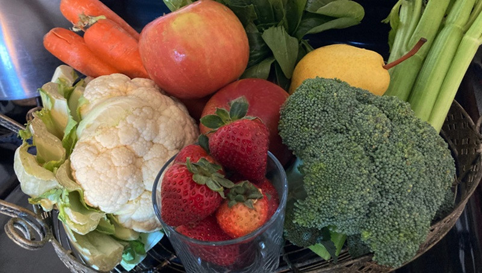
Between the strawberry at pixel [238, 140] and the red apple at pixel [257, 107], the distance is eight centimetres.
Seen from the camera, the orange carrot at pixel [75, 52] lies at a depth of forty-seven centimetres.
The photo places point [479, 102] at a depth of forty-eight centimetres.
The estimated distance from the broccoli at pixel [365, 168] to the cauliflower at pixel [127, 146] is eighteen centimetres.
